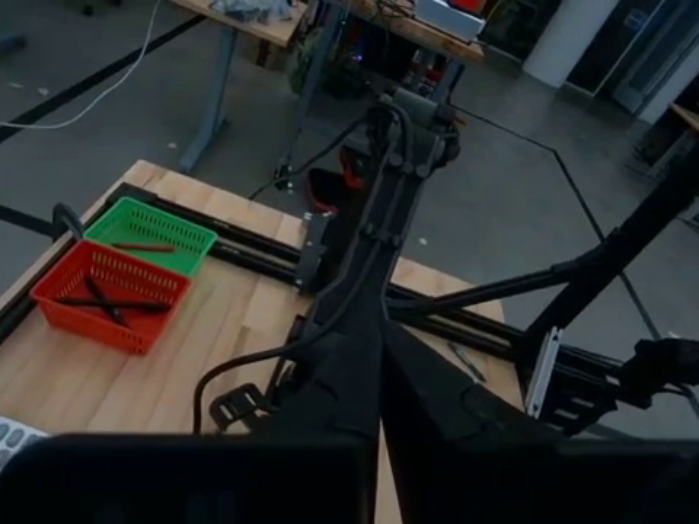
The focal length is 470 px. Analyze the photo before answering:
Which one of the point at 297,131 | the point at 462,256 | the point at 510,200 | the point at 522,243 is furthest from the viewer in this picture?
the point at 510,200

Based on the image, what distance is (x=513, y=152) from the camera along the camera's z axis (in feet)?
14.741

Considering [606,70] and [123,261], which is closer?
[123,261]

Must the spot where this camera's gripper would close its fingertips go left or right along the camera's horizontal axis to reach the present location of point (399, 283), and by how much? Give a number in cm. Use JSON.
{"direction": "right", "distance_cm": 8.5}

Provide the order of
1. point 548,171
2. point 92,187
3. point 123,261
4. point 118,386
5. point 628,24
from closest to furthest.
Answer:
point 118,386
point 123,261
point 92,187
point 548,171
point 628,24

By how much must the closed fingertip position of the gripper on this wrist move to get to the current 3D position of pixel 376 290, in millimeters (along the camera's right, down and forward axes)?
(12, 2, 259)

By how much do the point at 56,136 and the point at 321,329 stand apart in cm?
236.1

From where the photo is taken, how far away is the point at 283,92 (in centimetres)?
346.6

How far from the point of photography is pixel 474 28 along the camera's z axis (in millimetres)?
2004

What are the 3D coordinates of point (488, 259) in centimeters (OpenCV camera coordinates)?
(82.4, -1.2, 281.1)

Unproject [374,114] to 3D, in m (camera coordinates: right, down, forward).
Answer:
(0.024, -0.141, 0.452)

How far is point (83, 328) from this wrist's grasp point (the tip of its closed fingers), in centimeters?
55.4

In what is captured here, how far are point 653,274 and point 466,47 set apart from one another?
8.589 ft

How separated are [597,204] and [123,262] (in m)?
4.473

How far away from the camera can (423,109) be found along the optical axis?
18.11 inches

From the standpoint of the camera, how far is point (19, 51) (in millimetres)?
2584

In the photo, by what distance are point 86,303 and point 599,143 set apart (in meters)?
6.323

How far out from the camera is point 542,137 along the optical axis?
521.0cm

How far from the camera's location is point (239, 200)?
2.931 ft

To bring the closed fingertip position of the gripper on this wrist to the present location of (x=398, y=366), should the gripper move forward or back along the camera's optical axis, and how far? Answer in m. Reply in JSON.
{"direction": "back", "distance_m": 0.024}

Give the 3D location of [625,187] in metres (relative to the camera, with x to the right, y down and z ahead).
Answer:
(2.926, -0.795, 5.019)

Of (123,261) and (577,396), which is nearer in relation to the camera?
(123,261)

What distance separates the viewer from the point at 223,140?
267.7 cm

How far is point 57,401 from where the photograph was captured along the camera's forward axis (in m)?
0.503

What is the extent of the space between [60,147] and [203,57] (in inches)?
65.35

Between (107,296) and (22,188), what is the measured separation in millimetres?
1634

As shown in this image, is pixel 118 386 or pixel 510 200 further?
pixel 510 200
